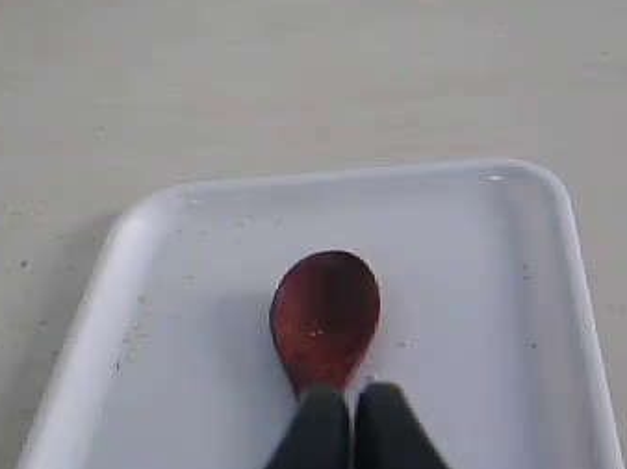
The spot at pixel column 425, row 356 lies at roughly 33.3 cm from the camera.
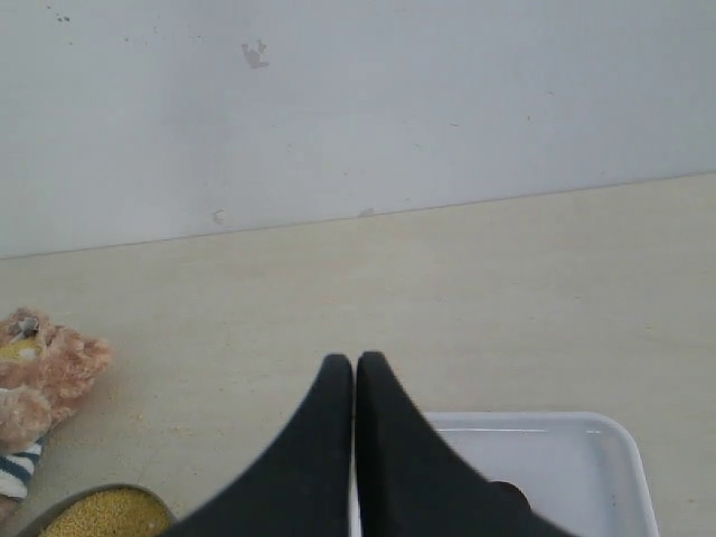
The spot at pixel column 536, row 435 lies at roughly 41.4 cm from the camera.
